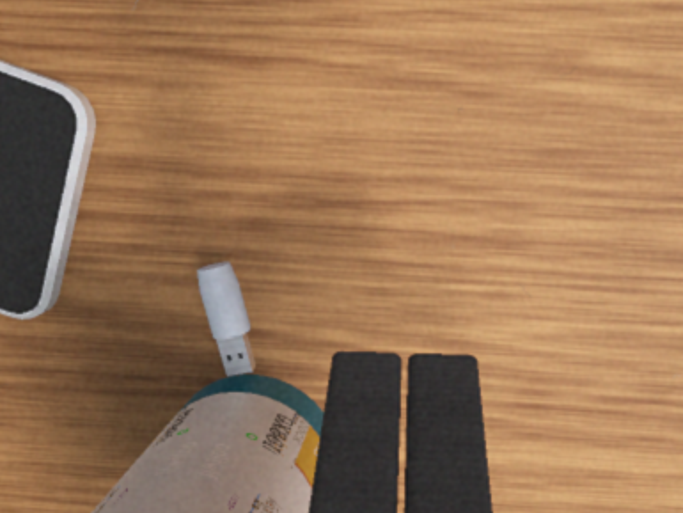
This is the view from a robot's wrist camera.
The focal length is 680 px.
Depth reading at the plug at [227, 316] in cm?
20.2
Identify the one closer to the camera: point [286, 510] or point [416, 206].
point [286, 510]
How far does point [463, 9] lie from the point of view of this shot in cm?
18.8
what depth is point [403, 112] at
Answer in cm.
19.5
